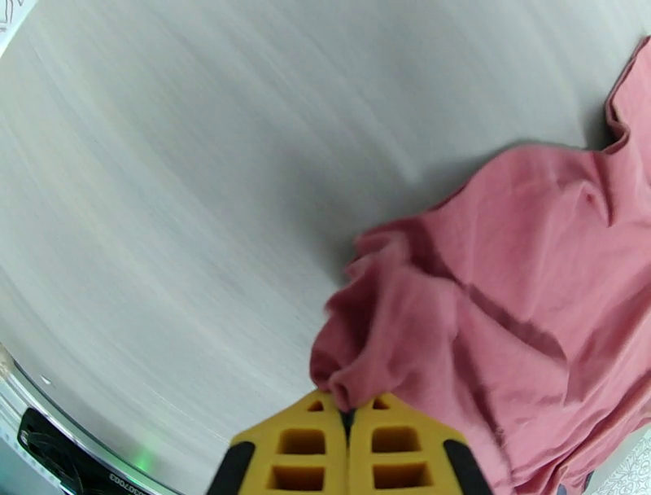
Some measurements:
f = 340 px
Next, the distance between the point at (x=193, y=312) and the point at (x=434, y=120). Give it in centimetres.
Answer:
about 13.4 cm
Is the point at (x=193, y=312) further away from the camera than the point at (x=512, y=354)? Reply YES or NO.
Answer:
NO
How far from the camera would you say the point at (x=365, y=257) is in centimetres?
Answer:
about 13.9 cm
